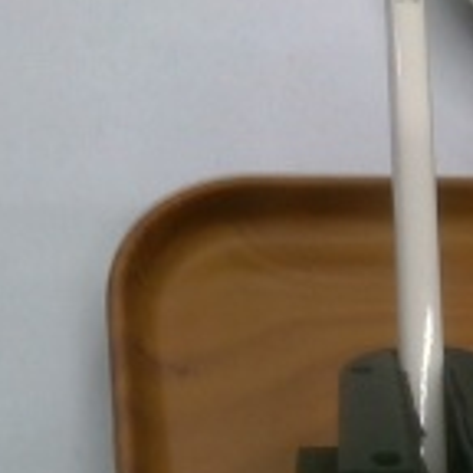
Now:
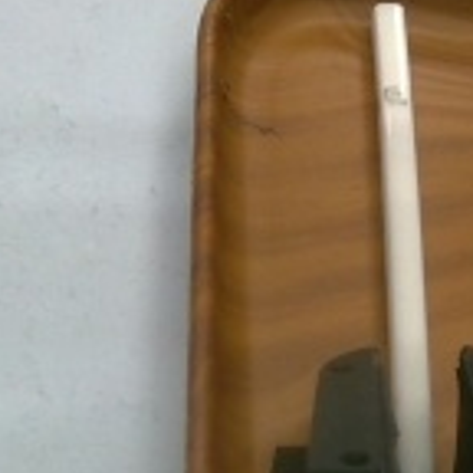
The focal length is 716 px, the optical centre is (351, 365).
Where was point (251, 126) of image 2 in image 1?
[167, 368]
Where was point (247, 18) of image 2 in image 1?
[154, 258]
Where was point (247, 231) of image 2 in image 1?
out of view
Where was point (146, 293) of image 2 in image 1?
out of view
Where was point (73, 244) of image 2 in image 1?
out of view
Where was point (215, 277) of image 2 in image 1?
out of view
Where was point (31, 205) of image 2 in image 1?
out of view
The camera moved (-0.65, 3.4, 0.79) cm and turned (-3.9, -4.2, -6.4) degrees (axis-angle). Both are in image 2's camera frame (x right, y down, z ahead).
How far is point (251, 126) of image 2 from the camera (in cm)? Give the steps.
Match in image 1: (167, 368)
Lens distortion: small
Corrected for the turn = (167, 368) rotated by (3.9, 4.2, 6.4) degrees = (225, 302)
Shift in y = 302 - 126 = 176 px
Pixels from centre = 302 - 365 = -63 px
Depth = (focal length × move down - pixels from centre × move ahead) / shift = (716 × 3.4 - (-63) × 0.79) / 176 = (2434.4 - (-49.77)) / 176 = 2484.17 / 176 = 14.1 cm
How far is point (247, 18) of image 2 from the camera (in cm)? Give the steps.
Match in image 1: (154, 258)
Lens distortion: small
Corrected for the turn = (154, 258) rotated by (3.9, 4.2, 6.4) degrees = (223, 191)
Shift in y = 191 - 18 = 173 px
Pixels from centre = 191 - 365 = -174 px
Depth = (focal length × move down - pixels from centre × move ahead) / shift = (716 × 3.4 - (-174) × 0.79) / 173 = (2434.4 - (-137.46)) / 173 = 2571.86 / 173 = 14.9 cm
